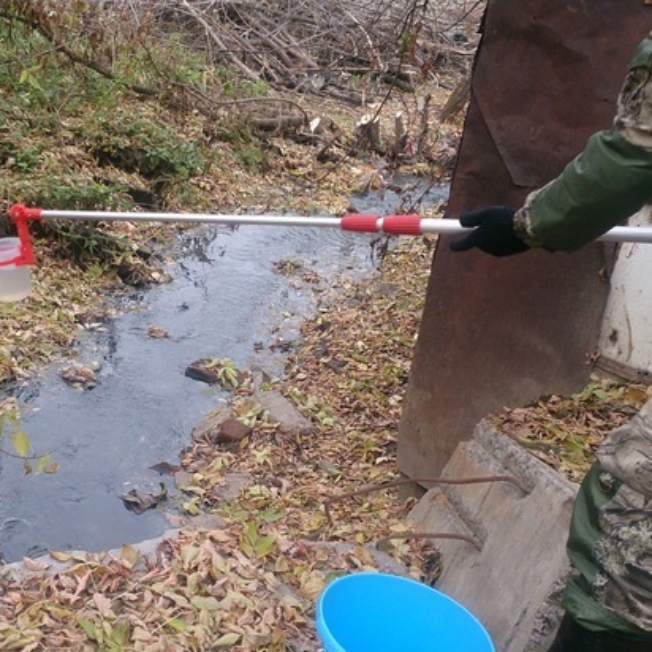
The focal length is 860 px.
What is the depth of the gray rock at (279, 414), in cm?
497.1
